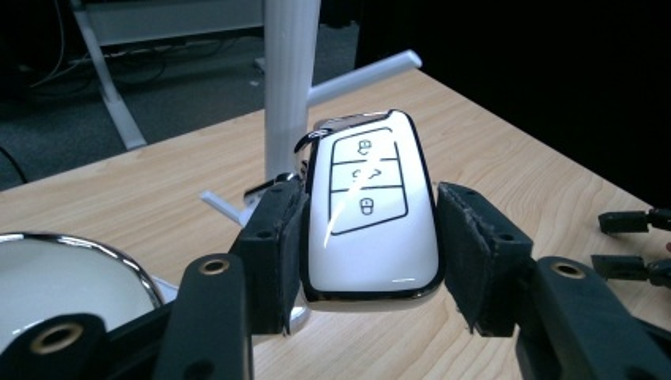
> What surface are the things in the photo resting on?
They are on a table with a light wood-grain top.
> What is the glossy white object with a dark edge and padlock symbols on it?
It is a car key fob.
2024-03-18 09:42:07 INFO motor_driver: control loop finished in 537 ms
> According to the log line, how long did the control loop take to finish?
The control loop took 537 ms to finish.
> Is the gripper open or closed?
Closed around an object
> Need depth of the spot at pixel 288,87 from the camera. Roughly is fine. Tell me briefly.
14 centimetres, roughly.
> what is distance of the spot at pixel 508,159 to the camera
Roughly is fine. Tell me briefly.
Approximately 46 centimetres.
